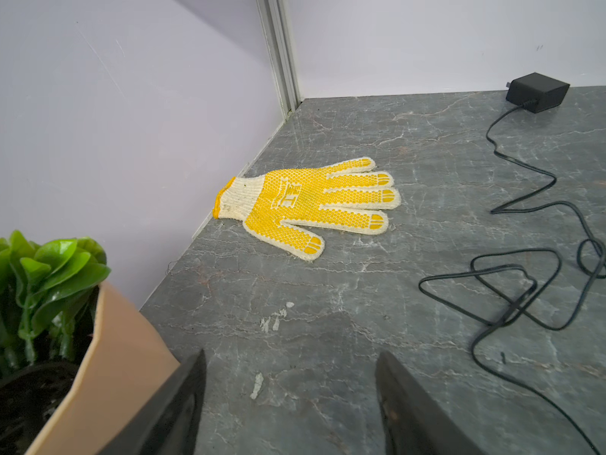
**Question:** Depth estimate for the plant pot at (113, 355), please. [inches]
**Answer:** Depth: 5.1 inches.

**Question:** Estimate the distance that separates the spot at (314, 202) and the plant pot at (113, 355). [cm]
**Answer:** The distance is about 24.4 centimetres.

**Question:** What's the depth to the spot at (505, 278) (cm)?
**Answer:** I'd say 22.8 centimetres.

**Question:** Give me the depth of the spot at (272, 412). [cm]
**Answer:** It's 19.5 centimetres away.

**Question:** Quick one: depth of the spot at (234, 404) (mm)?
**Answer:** The camera is 202 millimetres from the spot at (234, 404).

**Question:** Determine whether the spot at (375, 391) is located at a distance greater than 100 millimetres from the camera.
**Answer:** yes

